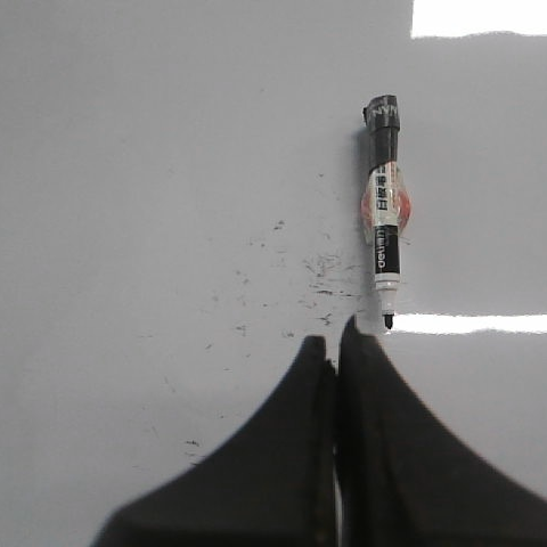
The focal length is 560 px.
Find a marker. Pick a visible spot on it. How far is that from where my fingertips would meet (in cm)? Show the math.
Where the fingertips would meet: pixel (340, 410), depth ≈ 11.6 cm
Marker: pixel (385, 204), depth ≈ 32.2 cm
Forward = object depth − fingertip depth = 32.2 − 11.6 = 20.6 cm
Right of the fingertips ≈ 2.5 cm
Down from the fingertips ≈ -5.9 cm
Straight-line distance = √(forward² + right² + down²) = √(20.6² + 2.5² + (-5.9)²) = 21.6 cm
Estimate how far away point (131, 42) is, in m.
0.37
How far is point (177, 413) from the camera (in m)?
0.33
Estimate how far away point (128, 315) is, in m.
0.34
